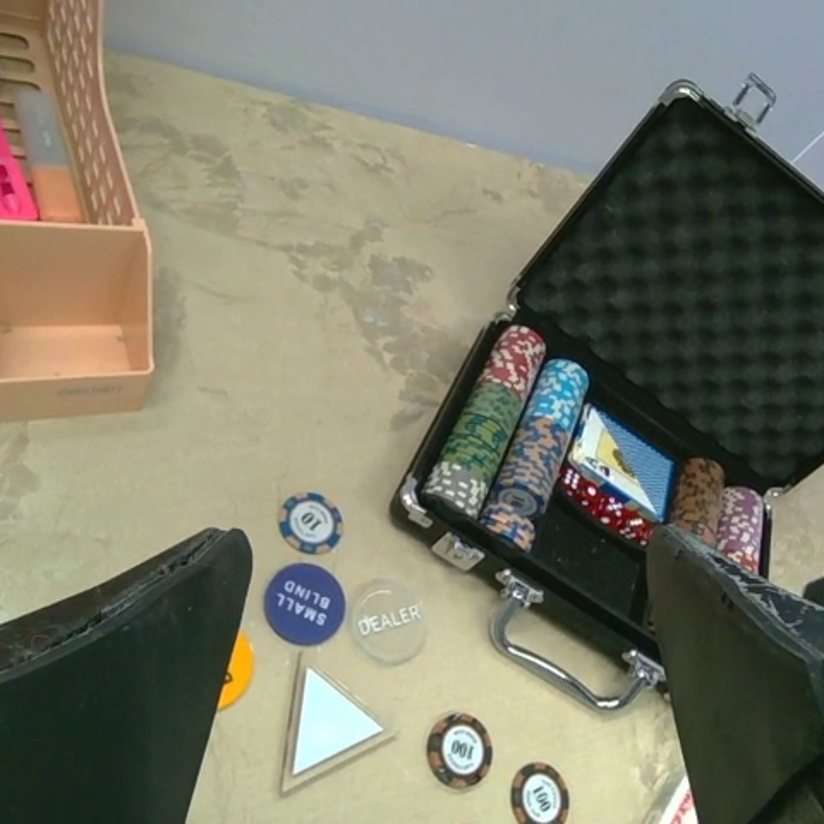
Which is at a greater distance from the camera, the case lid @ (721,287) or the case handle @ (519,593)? case lid
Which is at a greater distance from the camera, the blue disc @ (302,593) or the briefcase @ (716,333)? briefcase
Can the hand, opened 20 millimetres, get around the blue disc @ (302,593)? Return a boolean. False
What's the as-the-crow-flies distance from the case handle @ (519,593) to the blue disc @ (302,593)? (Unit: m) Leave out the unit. 0.134
